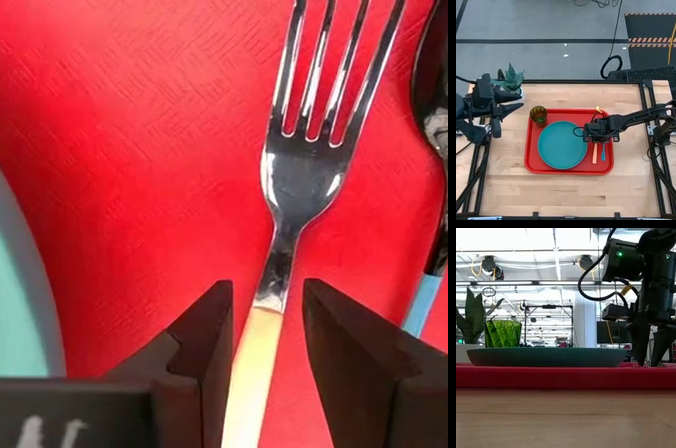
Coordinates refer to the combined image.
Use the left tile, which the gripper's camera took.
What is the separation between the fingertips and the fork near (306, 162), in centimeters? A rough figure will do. It's 4 centimeters.
